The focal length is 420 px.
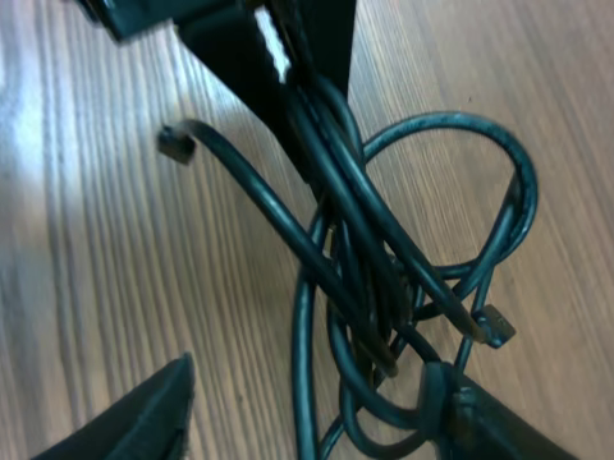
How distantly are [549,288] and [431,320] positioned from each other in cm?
9.6

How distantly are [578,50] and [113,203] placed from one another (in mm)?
384

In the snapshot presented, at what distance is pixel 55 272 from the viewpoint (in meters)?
0.253

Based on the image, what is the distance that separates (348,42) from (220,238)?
0.555ft

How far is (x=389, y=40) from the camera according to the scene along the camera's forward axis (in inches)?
12.40

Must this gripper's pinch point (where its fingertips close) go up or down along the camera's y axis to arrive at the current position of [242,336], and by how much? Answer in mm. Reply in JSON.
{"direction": "down", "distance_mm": 33}

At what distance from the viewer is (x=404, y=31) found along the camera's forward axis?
12.55 inches

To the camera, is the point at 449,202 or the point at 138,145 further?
the point at 449,202

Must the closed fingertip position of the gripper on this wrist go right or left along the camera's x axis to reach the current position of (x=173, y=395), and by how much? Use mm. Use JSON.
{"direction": "left", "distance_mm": 27}

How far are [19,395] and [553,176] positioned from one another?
1.278 feet

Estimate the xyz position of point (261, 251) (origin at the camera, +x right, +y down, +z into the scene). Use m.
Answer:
(-0.030, 0.014, 0.274)

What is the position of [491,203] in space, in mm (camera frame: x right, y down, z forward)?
(137, -19, 304)

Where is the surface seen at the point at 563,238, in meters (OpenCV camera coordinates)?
(0.194, 0.006, 0.309)

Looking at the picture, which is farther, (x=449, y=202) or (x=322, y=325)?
(x=449, y=202)

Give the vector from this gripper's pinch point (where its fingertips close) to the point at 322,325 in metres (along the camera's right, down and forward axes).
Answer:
(0.009, 0.028, 0.176)

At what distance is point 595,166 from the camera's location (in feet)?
1.064

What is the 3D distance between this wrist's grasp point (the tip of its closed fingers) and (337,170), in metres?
0.064

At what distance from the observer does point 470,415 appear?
0.071m

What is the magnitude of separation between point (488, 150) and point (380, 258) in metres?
0.224

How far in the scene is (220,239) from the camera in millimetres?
271

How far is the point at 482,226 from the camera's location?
300mm

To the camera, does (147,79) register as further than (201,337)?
Yes

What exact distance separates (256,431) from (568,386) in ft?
0.722

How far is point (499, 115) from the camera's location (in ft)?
1.045

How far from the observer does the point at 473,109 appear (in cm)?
31.6
